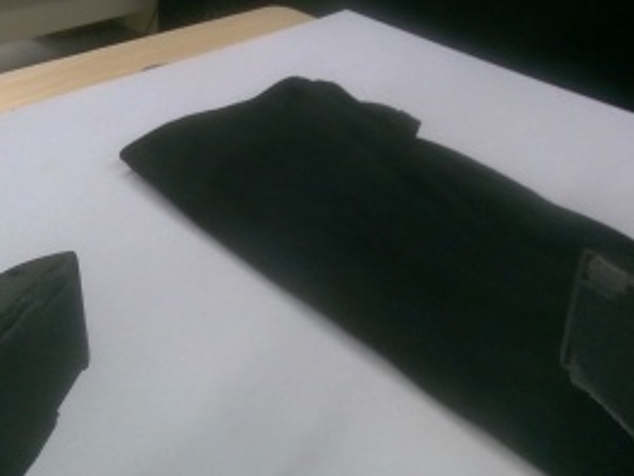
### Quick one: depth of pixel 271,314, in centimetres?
24.4 cm

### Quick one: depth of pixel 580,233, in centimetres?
32.1 cm

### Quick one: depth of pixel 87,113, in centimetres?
35.3 cm

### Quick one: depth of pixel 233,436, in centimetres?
19.6 cm

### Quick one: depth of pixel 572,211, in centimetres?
33.8 cm

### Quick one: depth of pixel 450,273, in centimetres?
27.9 cm

